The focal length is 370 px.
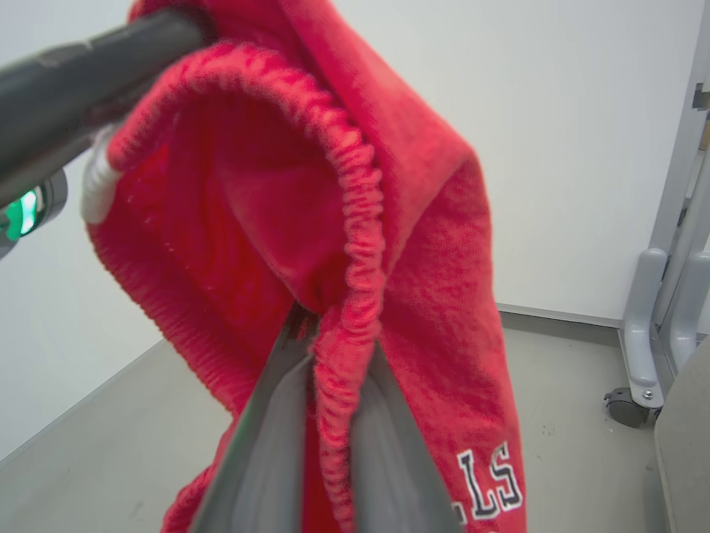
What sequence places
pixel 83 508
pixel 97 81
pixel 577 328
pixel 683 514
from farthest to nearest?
pixel 577 328, pixel 83 508, pixel 683 514, pixel 97 81

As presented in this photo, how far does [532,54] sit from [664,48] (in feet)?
0.562

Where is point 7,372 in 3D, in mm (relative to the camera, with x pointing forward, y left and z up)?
(588, 645, -199)

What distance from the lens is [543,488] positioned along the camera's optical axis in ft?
1.805

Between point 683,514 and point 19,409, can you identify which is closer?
point 683,514

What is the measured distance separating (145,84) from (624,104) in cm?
72.0

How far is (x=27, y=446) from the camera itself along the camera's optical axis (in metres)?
0.686

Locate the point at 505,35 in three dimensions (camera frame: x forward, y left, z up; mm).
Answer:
(603, -241, 372)

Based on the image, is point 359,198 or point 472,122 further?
point 472,122

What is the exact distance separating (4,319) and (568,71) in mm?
1041

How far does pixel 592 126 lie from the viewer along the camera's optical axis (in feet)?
2.029

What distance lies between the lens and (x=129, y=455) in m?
0.655

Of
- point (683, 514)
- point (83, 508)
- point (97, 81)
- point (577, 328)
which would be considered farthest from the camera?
point (577, 328)

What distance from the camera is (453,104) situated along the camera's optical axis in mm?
680

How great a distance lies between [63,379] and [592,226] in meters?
1.062

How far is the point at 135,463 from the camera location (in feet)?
2.098

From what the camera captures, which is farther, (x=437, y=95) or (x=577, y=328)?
(x=577, y=328)

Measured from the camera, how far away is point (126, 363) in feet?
2.535

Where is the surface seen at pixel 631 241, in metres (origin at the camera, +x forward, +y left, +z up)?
(0.674, -0.478, 0.043)

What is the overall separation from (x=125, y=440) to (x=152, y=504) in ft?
0.585

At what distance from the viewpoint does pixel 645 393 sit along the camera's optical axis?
0.608 metres

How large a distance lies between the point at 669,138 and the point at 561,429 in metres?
0.486

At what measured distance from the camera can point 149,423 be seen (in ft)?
2.357
